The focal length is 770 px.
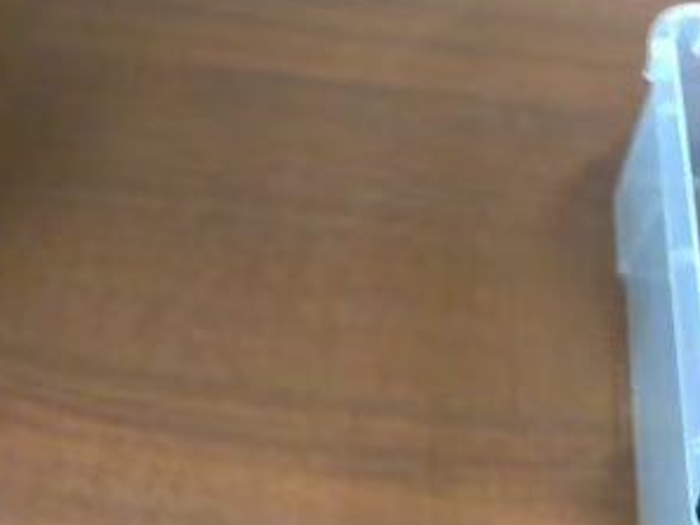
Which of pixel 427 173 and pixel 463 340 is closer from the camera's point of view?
pixel 463 340

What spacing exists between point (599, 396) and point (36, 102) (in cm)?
42.1

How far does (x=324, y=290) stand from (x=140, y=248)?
11.9cm

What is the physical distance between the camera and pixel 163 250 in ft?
1.57

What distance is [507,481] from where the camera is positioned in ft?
1.35

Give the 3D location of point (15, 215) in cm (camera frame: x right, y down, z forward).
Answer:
(-21.5, -3.1, 48.9)

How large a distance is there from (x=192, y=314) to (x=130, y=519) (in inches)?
4.60

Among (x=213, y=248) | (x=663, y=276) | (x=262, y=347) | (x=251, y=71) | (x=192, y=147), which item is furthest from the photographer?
(x=251, y=71)

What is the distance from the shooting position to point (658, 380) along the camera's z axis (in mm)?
381

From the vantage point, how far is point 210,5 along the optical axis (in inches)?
22.89

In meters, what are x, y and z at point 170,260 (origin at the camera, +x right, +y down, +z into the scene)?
(-0.111, -0.002, 0.474)

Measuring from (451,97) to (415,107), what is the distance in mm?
27

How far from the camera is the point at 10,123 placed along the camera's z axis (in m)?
0.53

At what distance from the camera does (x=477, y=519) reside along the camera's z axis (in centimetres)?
40.3

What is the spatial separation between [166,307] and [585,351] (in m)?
0.25

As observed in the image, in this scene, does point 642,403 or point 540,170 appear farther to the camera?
point 540,170

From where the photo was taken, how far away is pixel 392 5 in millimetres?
582

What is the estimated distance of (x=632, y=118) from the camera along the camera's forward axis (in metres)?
0.53

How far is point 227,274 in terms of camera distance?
0.47 metres

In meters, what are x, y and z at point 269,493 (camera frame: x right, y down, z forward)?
(-0.042, 0.120, 0.408)

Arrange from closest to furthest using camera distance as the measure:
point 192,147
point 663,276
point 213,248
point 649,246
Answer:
point 663,276
point 649,246
point 213,248
point 192,147

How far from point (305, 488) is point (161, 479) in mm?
76

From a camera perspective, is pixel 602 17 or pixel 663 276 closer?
pixel 663 276
